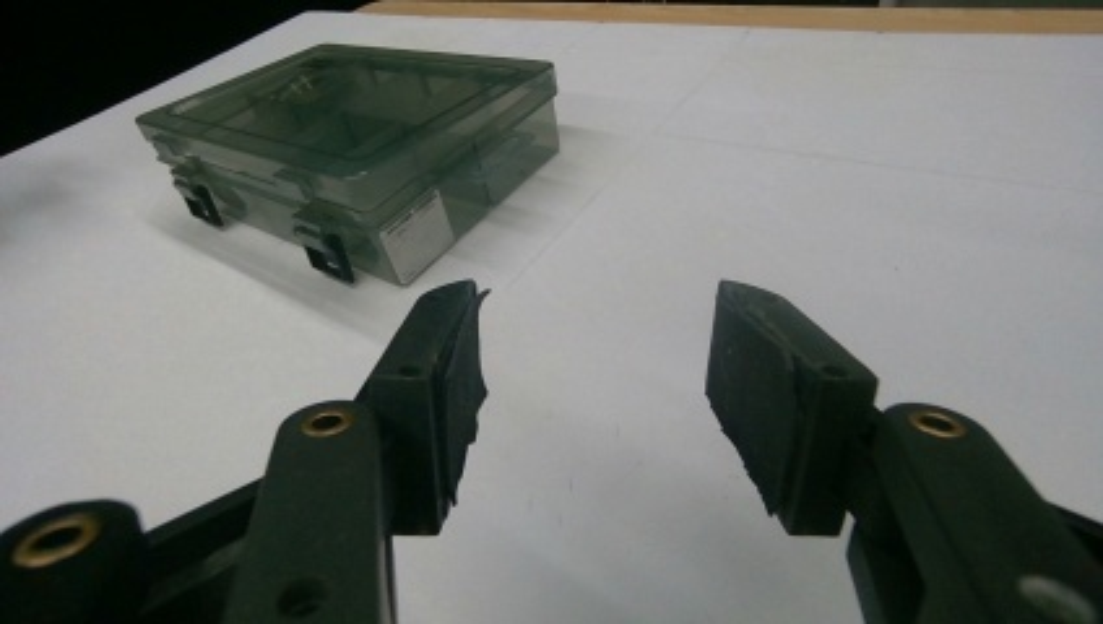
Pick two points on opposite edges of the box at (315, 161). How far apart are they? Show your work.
Actual span: about 19.5 cm
Edges: (157, 149), (526, 177)
Apparent span = sqrt((526 - 157)^2 + (177 - 149)^2) = 370 px
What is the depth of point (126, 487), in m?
0.198
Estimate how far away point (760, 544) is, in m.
0.148
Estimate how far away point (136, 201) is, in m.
0.364
